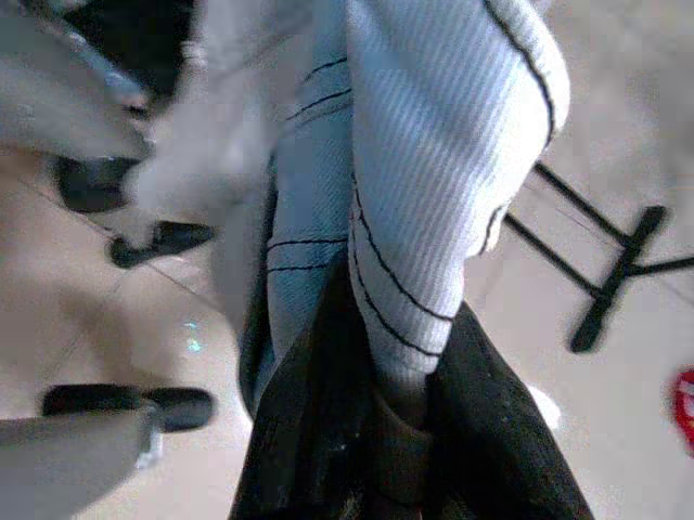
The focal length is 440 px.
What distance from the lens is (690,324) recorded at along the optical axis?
0.869m

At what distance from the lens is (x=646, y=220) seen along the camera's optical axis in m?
0.875

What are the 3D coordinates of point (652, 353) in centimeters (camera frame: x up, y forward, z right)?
(-19.3, 84.6, 59.0)

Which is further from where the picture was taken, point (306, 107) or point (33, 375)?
point (33, 375)

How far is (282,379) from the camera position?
60 mm

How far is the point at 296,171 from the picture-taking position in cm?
10.2

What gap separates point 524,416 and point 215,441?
73.3 centimetres

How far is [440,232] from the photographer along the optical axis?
56mm

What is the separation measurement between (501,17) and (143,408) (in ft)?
1.705

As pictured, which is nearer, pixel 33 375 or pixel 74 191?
pixel 74 191

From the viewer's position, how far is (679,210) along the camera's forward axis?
2.979 ft

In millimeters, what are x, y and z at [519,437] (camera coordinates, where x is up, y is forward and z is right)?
(-24, 56, 22)

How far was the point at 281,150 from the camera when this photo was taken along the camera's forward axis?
10.9 cm

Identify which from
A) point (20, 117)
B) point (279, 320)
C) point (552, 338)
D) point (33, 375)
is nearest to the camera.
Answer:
point (279, 320)

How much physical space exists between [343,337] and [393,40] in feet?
0.135

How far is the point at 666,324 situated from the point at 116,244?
1027 millimetres

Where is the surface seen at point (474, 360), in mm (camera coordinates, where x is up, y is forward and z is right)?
(-15, 60, 17)

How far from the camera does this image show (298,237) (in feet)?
0.320

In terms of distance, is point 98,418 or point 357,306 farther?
point 98,418

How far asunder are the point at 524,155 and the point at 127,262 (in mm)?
748

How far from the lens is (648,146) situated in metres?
0.925

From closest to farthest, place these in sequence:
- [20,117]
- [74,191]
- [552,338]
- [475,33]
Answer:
[475,33], [20,117], [74,191], [552,338]

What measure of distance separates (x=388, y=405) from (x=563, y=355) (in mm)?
867
